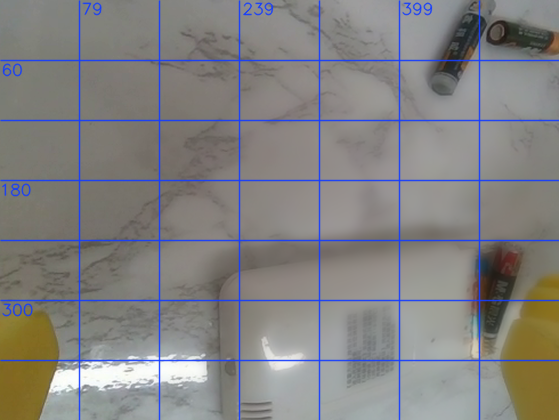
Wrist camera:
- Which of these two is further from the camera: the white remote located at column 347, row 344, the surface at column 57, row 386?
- The white remote located at column 347, row 344.
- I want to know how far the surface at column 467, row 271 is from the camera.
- 17.3 cm.
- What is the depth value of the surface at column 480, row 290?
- 17.8 cm.
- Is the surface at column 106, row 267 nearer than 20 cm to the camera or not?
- Yes.
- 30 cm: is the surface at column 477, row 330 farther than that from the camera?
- No.
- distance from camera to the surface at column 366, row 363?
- 15.0 cm.
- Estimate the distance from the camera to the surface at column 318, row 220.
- 15.6 cm.
